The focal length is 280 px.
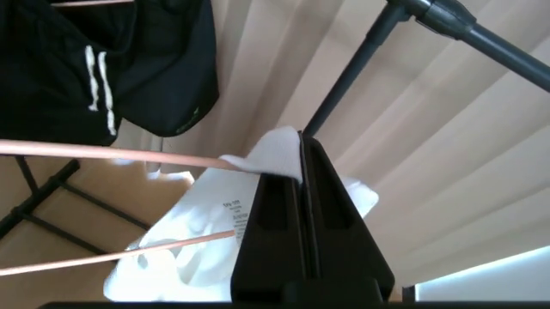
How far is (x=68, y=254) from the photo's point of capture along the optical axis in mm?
973

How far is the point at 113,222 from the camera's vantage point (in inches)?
42.83

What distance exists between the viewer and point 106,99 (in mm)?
552

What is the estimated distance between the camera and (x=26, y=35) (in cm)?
40.8

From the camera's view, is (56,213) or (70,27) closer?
(70,27)

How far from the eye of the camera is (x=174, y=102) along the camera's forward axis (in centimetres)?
63.9

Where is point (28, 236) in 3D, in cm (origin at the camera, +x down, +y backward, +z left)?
(28.9, -95.7, 86.8)

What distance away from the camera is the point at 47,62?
44.9cm

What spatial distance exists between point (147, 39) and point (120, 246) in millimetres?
871

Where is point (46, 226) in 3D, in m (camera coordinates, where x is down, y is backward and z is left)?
(0.260, -0.988, 0.829)

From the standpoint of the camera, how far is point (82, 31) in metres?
0.425

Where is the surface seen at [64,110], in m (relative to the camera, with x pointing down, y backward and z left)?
(-0.090, -0.549, 0.423)

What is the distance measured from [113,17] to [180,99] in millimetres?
229

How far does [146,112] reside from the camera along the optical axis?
627mm

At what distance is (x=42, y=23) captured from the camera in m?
0.400

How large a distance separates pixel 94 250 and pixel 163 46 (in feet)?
2.840

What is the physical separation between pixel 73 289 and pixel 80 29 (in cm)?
91.8

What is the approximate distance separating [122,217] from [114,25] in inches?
34.70

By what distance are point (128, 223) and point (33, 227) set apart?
0.307m
